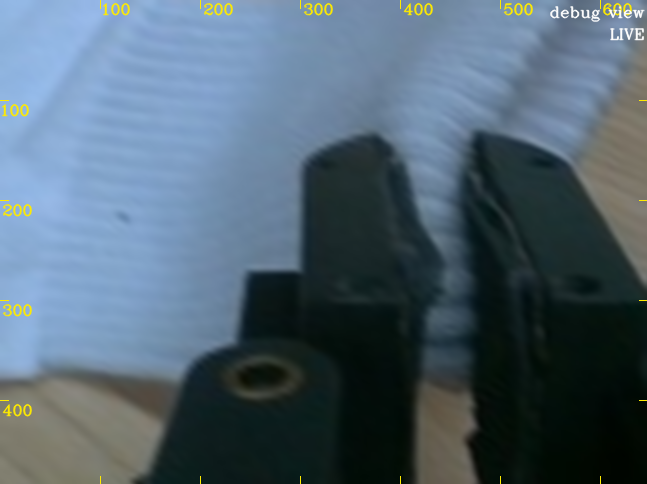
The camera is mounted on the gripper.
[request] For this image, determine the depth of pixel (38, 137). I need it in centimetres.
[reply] 18.5cm.
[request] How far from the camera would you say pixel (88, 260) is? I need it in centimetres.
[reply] 17.5cm.
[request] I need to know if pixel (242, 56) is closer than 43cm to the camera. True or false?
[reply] True.
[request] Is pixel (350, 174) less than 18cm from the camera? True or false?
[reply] True.
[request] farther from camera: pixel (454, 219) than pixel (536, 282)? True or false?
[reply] True.
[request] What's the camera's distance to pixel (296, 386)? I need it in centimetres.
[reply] 7.1cm.
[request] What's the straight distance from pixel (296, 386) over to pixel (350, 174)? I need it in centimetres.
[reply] 3.5cm.
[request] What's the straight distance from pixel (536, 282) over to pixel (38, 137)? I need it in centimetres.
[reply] 12.9cm.
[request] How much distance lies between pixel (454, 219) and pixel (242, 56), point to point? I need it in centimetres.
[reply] 9.4cm.
